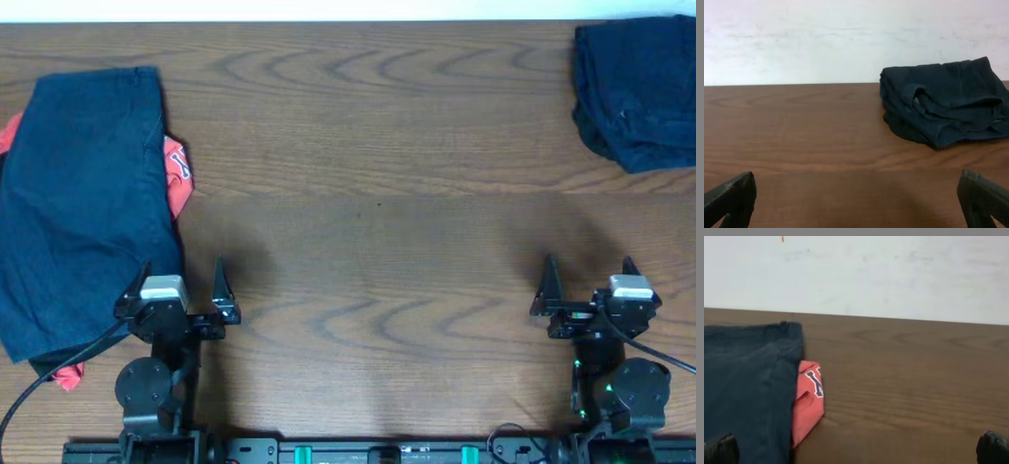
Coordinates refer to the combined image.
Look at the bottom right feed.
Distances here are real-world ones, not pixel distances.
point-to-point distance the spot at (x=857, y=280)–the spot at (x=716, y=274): 326 mm
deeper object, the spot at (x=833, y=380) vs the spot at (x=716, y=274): The spot at (x=716, y=274)
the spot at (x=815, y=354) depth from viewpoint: 461 mm
